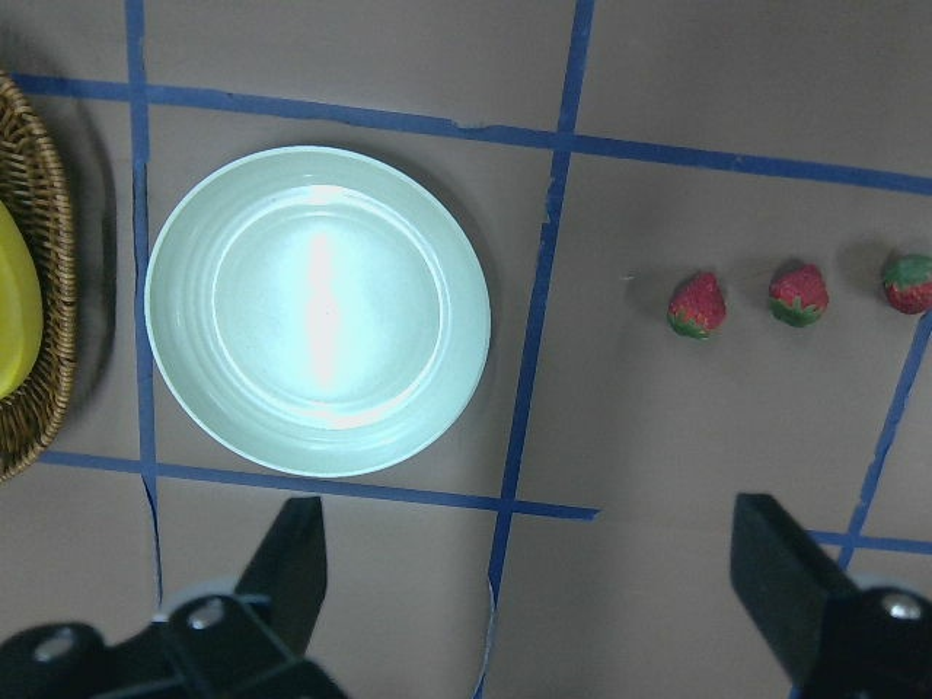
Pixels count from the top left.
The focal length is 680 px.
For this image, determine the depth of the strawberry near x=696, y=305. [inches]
15.2
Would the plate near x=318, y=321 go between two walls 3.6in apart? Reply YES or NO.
NO.
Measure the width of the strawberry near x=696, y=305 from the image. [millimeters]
35
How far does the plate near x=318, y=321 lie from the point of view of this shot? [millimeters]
408
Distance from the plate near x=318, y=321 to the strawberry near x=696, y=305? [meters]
0.221
